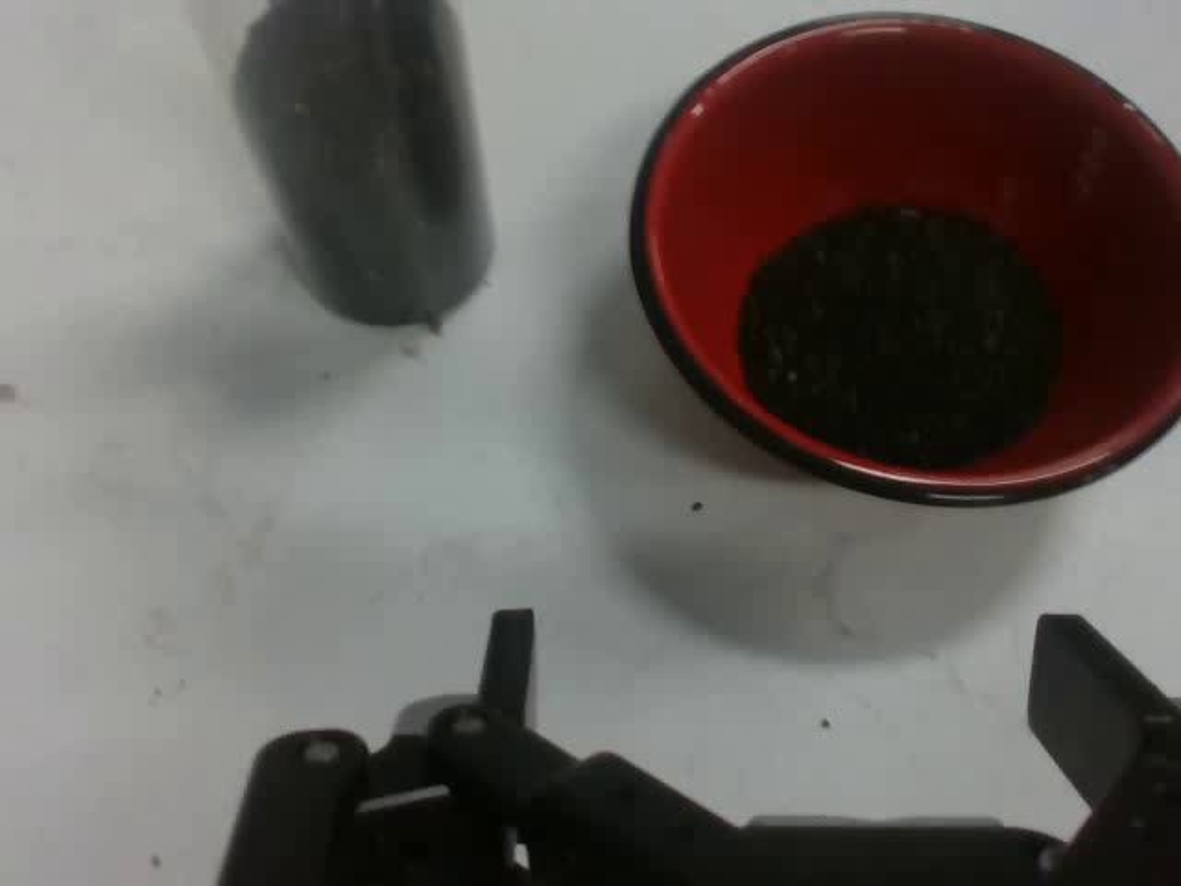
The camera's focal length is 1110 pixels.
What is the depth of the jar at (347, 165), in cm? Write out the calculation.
True span ≈ 5.8 cm
Edge pixels: (268, 179), (477, 144)
Span in the image = sqrt((477 - 268)^2 + (179 - 144)^2) = 212 px
Distance from the camera = focal length * true span / span in the image = 1110 * 5.8 / 212 = 30.4 cm
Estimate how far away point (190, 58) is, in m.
0.402
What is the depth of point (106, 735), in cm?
30.2
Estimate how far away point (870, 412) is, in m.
0.327
